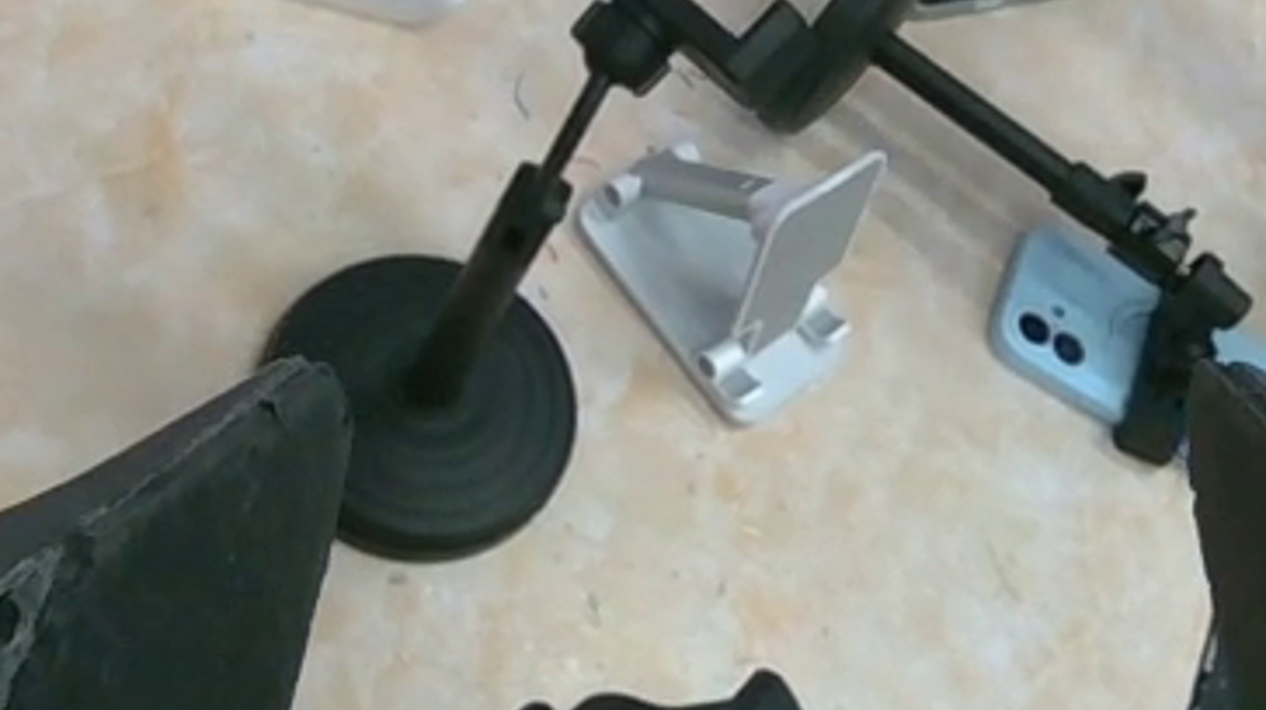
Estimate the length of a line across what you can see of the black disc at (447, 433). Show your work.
True size ≈ 11.0 cm
Endpoints: (376, 260), (492, 543)
Size in the image = sqrt((492 - 376)^2 + (543 - 260)^2) = 306 px
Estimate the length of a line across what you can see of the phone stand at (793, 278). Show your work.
True size ≈ 9.3 cm
Endpoints: (707, 163), (843, 344)
Size in the image = sqrt((843 - 707)^2 + (344 - 163)^2) = 226 px
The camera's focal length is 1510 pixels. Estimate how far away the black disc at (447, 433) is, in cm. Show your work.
Depth = focal length * true size / size in the image = 1510 * 11.0 / 306 = 54.3 cm
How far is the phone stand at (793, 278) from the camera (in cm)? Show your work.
Depth = focal length * true size / size in the image = 1510 * 9.3 / 226 = 62.1 cm
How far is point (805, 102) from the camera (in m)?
0.615
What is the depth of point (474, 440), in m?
0.517
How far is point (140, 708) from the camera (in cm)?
10.2
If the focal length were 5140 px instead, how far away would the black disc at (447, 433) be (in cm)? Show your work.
Depth = focal length * true size / size in the image = 5140 * 11.0 / 306 = 184.8 cm
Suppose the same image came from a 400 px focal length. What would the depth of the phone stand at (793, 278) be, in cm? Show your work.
Depth = focal length * true size / size in the image = 400 * 9.3 / 226 = 16.5 cm
